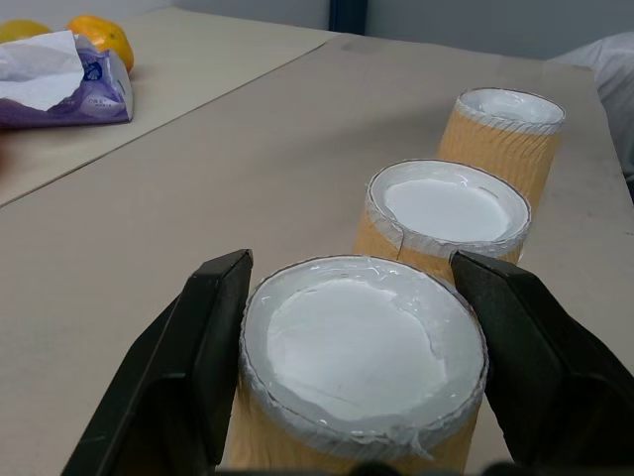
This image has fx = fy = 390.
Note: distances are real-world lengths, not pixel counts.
Query: How much distance lies between point 421,282 and point 547,325, point to point?
Result: 1.2 inches
Query: What is the distance between the camera and point 547,325?
Result: 2.6 inches
Query: What is the distance between point 126,254 and point 273,429, measured point to point?
Result: 7.2 inches
Query: Depth to point 273,429, please.
Result: 2.6 inches
Query: How far back is point 205,142 relative to point 358,382, as seen by the camera?
Result: 10.3 inches
Query: Need depth of point 126,254 from the camera.
Result: 8.6 inches
